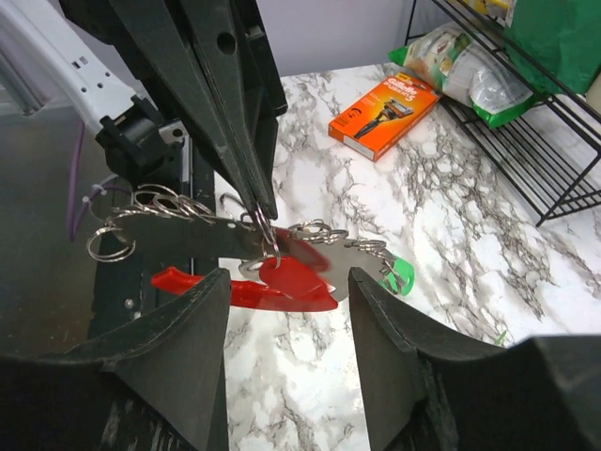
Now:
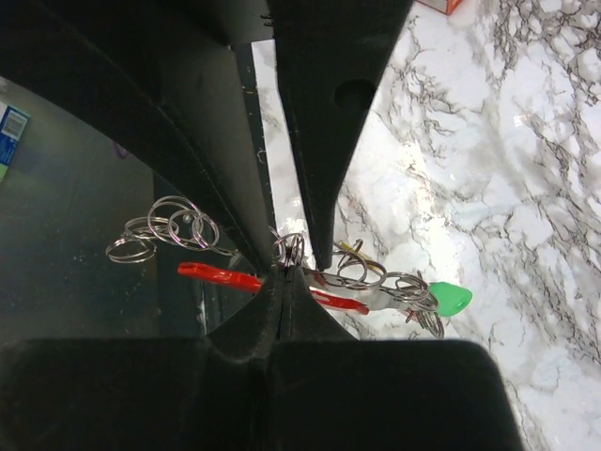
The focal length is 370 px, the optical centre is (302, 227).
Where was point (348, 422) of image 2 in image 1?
on the gripper
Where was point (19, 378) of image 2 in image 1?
on the gripper
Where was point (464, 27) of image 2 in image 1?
[386, 172]
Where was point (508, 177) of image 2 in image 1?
[423, 288]
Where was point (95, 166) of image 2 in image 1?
[31, 243]
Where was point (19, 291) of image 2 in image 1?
out of view
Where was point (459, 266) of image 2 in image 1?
hidden
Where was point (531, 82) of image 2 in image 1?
[435, 218]
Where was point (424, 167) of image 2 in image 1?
hidden
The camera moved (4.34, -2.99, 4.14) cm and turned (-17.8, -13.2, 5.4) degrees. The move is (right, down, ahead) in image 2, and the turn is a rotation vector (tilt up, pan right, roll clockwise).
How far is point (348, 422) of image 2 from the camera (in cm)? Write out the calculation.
Same point in image 1: it moves with the camera, so can't triangulate
Depth ≈ 3.0 cm
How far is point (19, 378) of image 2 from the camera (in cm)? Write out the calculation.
Same point in image 1: it moves with the camera, so can't triangulate
Depth ≈ 3.2 cm
